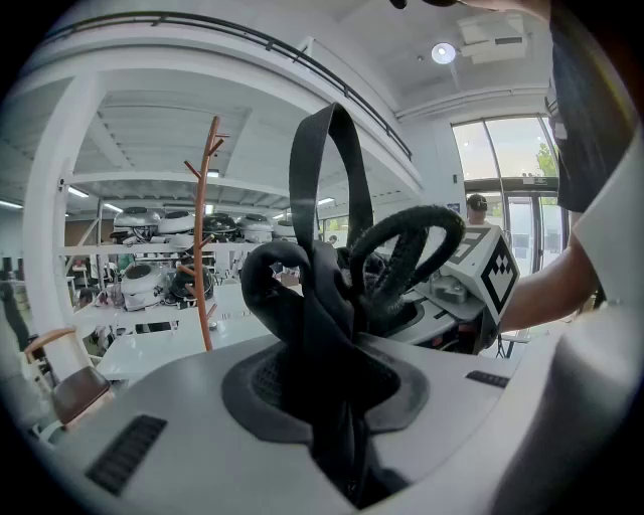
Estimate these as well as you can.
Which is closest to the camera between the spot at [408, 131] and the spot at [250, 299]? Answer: The spot at [250, 299], I think.
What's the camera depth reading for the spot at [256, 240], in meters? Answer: Its depth is about 1.081 m.
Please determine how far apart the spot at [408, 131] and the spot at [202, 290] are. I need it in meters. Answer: approx 6.000 m
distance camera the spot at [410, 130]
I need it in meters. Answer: I'd say 3.526 m.
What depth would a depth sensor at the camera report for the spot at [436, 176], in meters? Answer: It's roughly 3.423 m from the lens.
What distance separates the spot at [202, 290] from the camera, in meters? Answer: The depth is 0.576 m.
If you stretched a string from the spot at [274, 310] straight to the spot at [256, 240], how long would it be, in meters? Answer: About 1.116 m apart.
